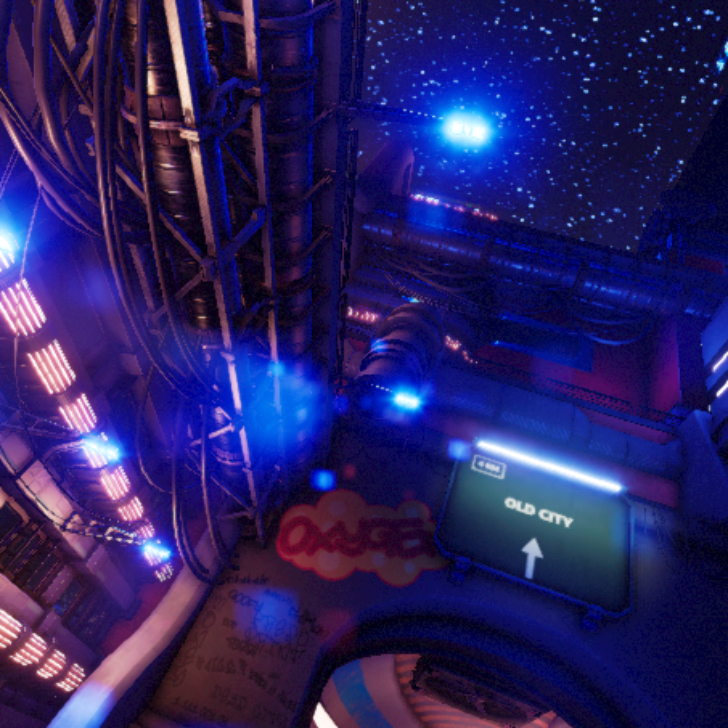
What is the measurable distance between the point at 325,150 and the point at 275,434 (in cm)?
1004

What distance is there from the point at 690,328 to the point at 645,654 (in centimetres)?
3053

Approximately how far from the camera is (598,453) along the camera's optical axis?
26954 millimetres

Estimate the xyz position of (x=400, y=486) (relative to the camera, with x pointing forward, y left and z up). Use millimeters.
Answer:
(22431, -1625, -5478)

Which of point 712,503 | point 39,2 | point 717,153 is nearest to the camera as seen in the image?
point 39,2

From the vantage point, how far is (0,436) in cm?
1145

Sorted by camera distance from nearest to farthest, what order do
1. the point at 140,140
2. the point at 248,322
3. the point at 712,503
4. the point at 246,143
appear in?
the point at 140,140 < the point at 246,143 < the point at 248,322 < the point at 712,503

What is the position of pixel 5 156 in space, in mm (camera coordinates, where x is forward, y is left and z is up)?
(10765, 7342, 4194)

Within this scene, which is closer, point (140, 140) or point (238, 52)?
point (140, 140)

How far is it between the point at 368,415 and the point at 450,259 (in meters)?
28.3

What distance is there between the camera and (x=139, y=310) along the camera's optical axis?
9.49 meters

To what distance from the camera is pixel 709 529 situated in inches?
855

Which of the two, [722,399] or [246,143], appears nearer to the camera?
[246,143]

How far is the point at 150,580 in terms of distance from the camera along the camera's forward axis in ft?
67.5

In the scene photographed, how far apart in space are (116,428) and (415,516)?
12.2m

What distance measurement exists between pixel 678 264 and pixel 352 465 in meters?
36.3

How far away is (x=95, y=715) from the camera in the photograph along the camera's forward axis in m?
12.6

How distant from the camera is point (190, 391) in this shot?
1229 centimetres

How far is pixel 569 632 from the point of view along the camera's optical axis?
18580mm

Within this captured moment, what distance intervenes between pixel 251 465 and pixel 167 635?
613cm

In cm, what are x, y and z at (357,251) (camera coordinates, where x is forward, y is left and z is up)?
(4834, 63, 1015)

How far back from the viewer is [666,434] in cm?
2843
